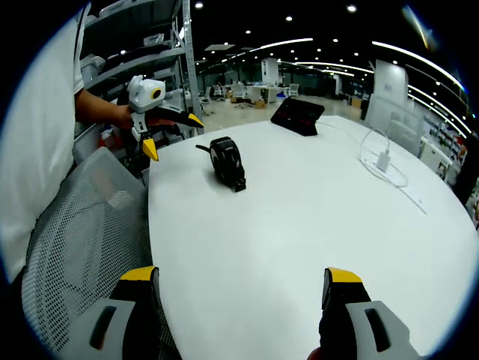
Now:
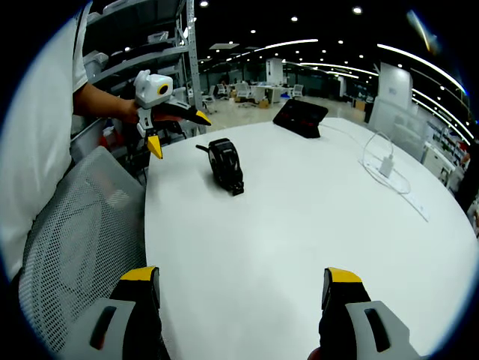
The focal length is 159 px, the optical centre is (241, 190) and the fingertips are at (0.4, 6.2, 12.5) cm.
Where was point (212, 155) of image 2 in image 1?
[214, 153]
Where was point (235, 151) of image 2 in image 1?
[236, 148]
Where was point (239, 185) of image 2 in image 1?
[241, 182]
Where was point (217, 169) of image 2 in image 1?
[219, 166]
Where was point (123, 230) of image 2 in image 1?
[126, 229]
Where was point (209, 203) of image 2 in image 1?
[211, 201]
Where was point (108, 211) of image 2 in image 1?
[111, 211]
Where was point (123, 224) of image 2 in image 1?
[125, 224]
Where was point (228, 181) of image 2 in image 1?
[230, 178]
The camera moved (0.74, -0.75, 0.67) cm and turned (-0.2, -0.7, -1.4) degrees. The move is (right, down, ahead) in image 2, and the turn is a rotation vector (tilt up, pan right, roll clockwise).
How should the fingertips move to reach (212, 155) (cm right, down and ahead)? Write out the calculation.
Match in image 1: (214, 153)
Lens distortion: small
With the camera's turn undone = (214, 153) rotated by (0.2, 0.7, 1.4) degrees = (217, 152)
Shift in x = 217 − 212 = 5 px, too small to triangulate
Depth by eye ≈ 31.2 cm
Right of the camera ≈ -5.9 cm
Down from the camera ≈ -7.0 cm
Offset = (right, down, depth) − fingertips = (-5.9, -7.0, 31.2) − (0.4, 6.2, 12.5) = (-6.3, -13.2, 18.7) cm
Would the fingertips close on that exact spot? no
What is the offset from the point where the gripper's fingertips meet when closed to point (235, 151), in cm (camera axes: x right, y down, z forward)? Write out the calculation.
Match in image 1: (236, 148)
Lens distortion: small
With the camera's turn undone = (236, 148) rotated by (0.2, 0.7, 1.4) degrees = (239, 147)
Shift in x = 239 − 235 = 4 px, too small to triangulate
Depth by eye ≈ 29.5 cm
Right of the camera ≈ -1.2 cm
Down from the camera ≈ -7.5 cm
Offset = (right, down, depth) − fingertips = (-1.2, -7.5, 29.5) − (0.4, 6.2, 12.5) = (-1.6, -13.7, 17.0) cm
Would the fingertips close on that exact spot? no
